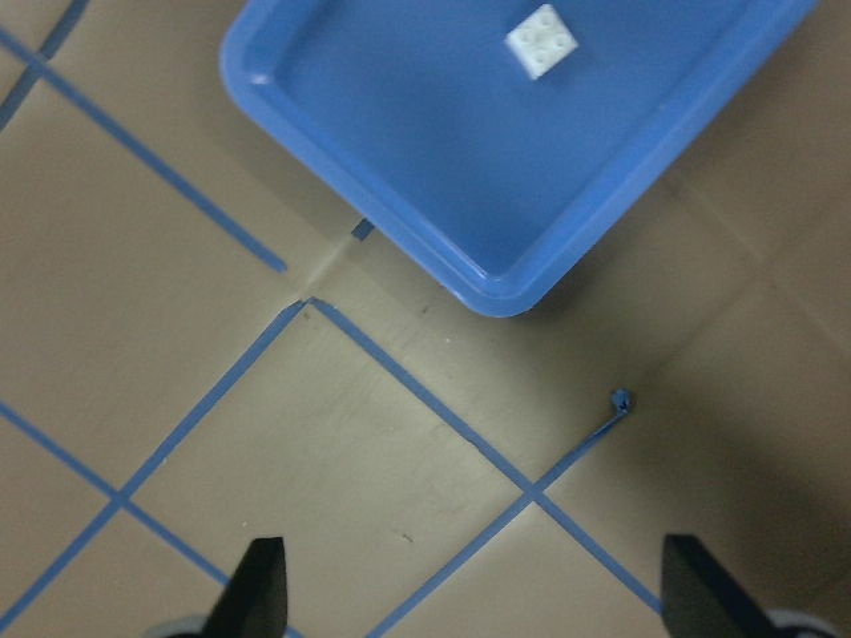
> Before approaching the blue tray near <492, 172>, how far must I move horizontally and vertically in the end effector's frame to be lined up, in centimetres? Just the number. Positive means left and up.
(-3.1, 13.2)
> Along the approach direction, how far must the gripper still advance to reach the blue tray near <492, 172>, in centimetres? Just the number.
27.6
